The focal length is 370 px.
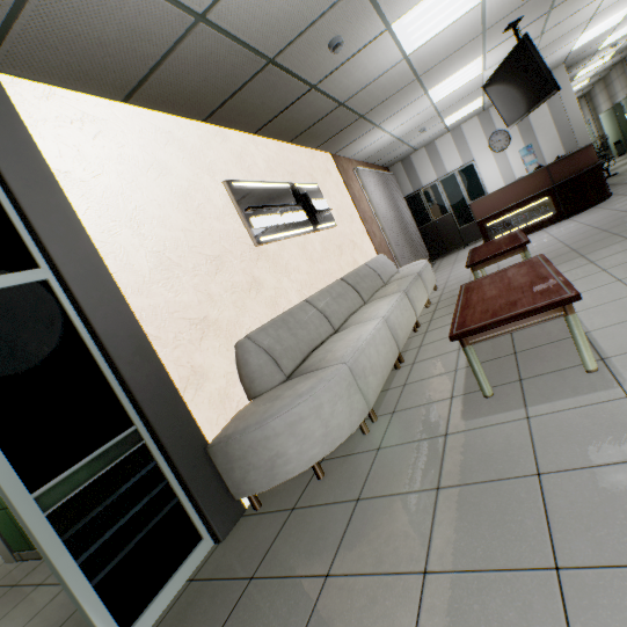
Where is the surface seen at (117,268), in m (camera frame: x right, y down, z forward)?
(-1.34, -0.31, 2.62)

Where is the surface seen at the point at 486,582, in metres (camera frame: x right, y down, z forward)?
(0.65, 1.01, 1.33)

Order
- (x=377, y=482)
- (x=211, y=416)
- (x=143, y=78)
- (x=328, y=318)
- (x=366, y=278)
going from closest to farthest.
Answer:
(x=377, y=482), (x=211, y=416), (x=143, y=78), (x=328, y=318), (x=366, y=278)

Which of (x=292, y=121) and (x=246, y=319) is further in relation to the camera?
(x=292, y=121)

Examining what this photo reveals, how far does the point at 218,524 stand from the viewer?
248 cm

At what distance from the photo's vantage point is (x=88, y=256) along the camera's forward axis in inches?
96.5

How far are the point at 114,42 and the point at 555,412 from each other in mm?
3665

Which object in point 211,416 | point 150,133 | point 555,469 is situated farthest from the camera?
point 150,133

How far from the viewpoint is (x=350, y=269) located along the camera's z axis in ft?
20.2

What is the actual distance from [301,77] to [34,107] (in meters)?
2.63

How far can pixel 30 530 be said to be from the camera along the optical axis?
5.84ft

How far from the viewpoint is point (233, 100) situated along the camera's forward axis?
397 centimetres

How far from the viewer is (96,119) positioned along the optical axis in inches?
117

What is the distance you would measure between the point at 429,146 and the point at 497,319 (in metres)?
10.5

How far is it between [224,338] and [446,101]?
7367 millimetres

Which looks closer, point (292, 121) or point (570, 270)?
point (570, 270)

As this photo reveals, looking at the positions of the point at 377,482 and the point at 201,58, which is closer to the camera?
the point at 377,482

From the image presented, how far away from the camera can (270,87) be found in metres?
4.06

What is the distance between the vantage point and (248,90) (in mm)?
3930

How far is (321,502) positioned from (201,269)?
83.3 inches

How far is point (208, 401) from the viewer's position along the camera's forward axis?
282 cm

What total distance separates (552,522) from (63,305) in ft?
9.06

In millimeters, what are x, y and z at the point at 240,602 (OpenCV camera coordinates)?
(-368, 1469, 1858)
